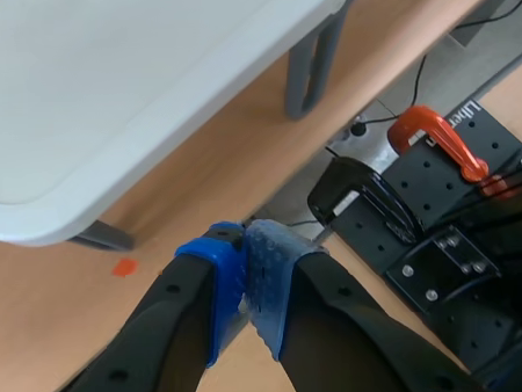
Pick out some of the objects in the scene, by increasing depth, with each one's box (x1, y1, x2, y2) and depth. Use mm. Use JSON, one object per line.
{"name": "orange clamp", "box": [387, 106, 488, 183], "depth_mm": 432}
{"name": "orange tape piece", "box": [113, 259, 138, 278], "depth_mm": 493}

